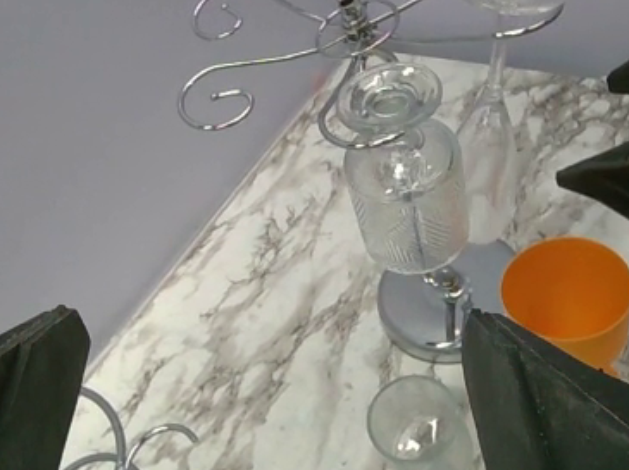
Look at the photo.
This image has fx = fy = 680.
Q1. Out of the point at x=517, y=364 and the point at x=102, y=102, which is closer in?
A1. the point at x=517, y=364

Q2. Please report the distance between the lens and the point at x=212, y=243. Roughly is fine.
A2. 84 centimetres

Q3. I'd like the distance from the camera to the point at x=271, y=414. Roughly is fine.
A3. 66 centimetres

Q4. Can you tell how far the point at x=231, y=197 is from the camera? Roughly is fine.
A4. 88 centimetres

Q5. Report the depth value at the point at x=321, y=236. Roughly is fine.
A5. 78 centimetres

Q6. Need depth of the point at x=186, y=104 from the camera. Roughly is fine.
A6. 79 centimetres

